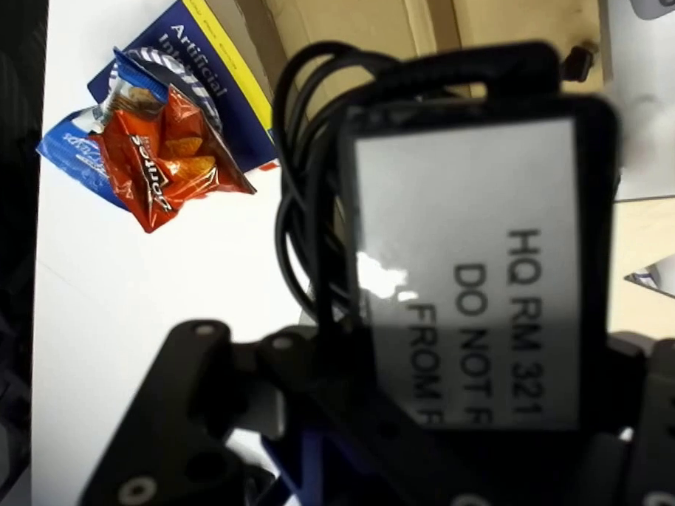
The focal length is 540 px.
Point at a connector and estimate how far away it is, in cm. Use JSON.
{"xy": [577, 64], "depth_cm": 40.1}
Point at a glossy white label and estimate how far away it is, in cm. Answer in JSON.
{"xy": [469, 288], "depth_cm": 10.9}
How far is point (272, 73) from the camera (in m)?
0.431
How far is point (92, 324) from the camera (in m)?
1.082
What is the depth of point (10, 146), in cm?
220.3
